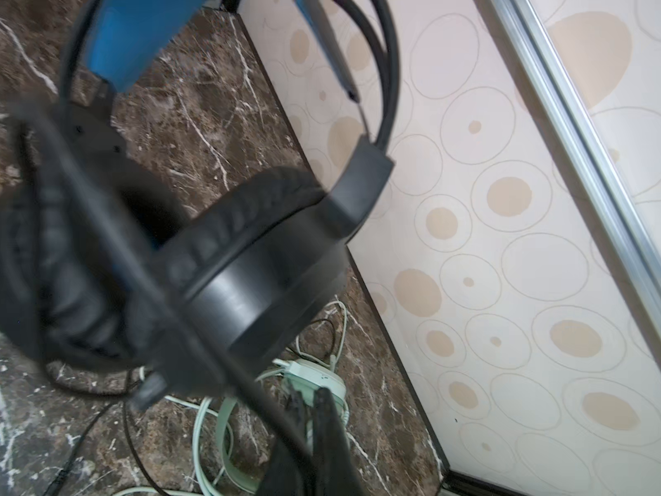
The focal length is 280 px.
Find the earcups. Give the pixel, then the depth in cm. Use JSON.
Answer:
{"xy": [210, 270], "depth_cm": 8.6}

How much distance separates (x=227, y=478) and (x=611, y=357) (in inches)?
22.29

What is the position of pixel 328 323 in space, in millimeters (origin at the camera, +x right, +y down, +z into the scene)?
(-6, 140, 559)

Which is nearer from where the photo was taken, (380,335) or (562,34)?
(562,34)

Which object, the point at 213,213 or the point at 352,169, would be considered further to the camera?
the point at 352,169

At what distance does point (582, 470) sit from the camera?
0.504m

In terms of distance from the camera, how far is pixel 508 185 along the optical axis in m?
0.442

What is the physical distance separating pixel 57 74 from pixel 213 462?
1.861 ft

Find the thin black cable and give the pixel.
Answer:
(120,240)

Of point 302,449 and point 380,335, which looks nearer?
point 302,449

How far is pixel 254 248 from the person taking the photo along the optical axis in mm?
91

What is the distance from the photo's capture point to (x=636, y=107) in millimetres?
336

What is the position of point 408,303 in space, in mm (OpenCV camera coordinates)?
(170, 114, 632)

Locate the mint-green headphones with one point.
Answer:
[317,382]

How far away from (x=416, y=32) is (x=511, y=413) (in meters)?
0.655

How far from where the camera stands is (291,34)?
0.599 m

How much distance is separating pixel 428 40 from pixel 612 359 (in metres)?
0.517

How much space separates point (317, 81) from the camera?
0.595 metres

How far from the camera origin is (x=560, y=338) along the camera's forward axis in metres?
0.463

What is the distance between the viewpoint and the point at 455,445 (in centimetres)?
67.1
